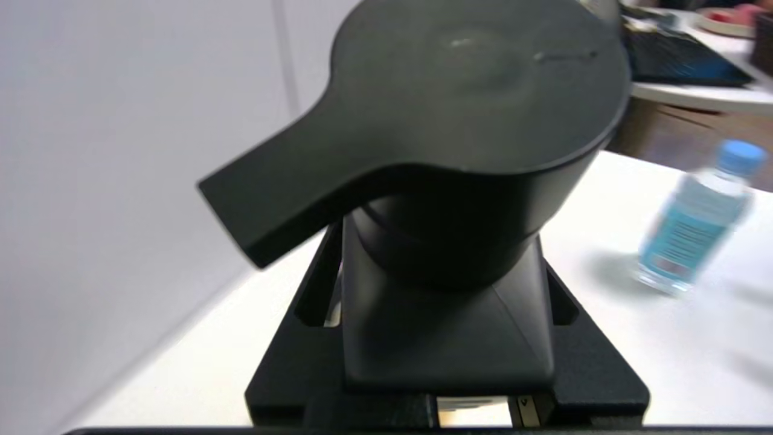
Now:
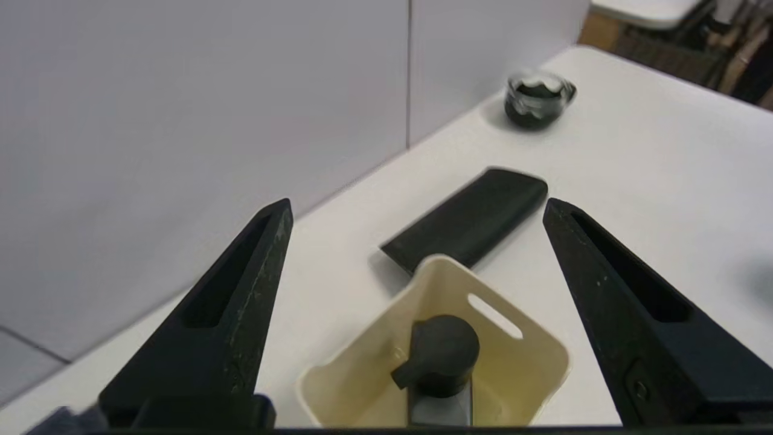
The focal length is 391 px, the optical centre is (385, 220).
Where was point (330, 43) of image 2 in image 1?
[230, 142]
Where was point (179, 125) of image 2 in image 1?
[95, 233]
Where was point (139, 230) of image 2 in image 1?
[57, 344]
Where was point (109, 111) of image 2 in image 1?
[24, 231]
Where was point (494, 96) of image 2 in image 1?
hidden
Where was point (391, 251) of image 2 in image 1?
hidden
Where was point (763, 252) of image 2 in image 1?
[600, 250]
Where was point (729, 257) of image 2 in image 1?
[580, 258]
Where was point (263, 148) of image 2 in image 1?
[179, 242]
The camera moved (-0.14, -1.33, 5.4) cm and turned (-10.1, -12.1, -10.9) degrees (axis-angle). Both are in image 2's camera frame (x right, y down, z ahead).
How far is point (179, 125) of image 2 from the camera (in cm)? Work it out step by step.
Same point in image 1: (95, 233)
Lens distortion: small
With the camera's turn undone = (95, 233) rotated by (10.1, 12.1, 10.9) degrees = (211, 124)
Disparity in x = 211 - 179 = 32 px
Pixels from centre = 211 - 385 = -174 px
Depth = (focal length * move right - pixels from centre * move ahead) / disparity = (391 * (-0.14) - (-174) * 5.4) / 32 = (-54.74 - (-939.6)) / 32 = 884.86 / 32 = 27.7 cm
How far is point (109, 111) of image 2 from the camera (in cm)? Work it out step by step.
Same point in image 1: (24, 231)
Lens distortion: small
With the camera's turn undone = (24, 231) rotated by (10.1, 12.1, 10.9) degrees = (157, 112)
Disparity in x = 157 - 109 = 48 px
Pixels from centre = 157 - 385 = -228 px
Depth = (focal length * move right - pixels from centre * move ahead) / disparity = (391 * (-0.14) - (-228) * 5.4) / 48 = (-54.74 - (-1231.2)) / 48 = 1176.46 / 48 = 24.5 cm
